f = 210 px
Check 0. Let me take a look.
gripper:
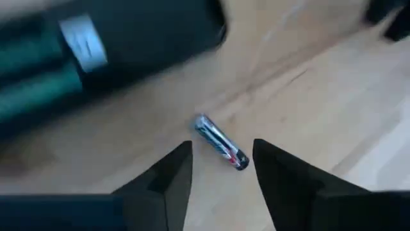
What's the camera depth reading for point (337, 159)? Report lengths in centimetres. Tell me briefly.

16.8cm from the camera.

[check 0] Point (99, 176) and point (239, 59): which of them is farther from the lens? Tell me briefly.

Probably point (239, 59).

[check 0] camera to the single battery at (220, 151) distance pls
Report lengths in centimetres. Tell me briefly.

Roughly 11.6cm.

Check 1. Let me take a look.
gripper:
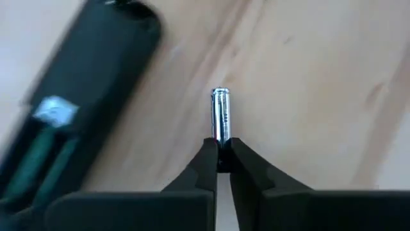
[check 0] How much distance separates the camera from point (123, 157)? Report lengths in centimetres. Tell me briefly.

Around 9.5cm.

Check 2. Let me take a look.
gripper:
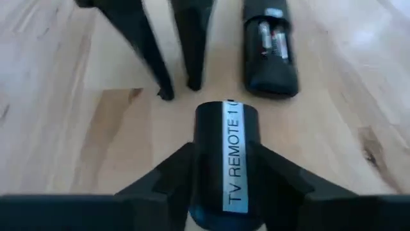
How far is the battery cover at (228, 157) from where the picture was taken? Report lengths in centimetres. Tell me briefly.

The camera is 9.5cm from the battery cover at (228, 157).

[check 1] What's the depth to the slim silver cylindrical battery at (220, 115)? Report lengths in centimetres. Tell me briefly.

Roughly 10.2cm.

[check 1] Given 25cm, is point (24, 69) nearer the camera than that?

Yes.

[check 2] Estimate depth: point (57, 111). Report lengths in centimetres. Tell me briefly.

I'd estimate 12.7cm.

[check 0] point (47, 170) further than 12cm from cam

No.

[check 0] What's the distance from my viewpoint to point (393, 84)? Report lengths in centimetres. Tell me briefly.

It's about 19.1cm away.

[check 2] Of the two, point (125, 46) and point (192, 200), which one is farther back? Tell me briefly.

I'd go with point (125, 46).

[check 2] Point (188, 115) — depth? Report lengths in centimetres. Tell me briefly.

Roughly 13.5cm from the viewpoint.

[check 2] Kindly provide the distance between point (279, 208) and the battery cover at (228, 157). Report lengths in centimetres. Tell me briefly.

Straight line: 3.0cm.

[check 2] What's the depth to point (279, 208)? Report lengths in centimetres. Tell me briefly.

Roughly 7.3cm from the viewpoint.

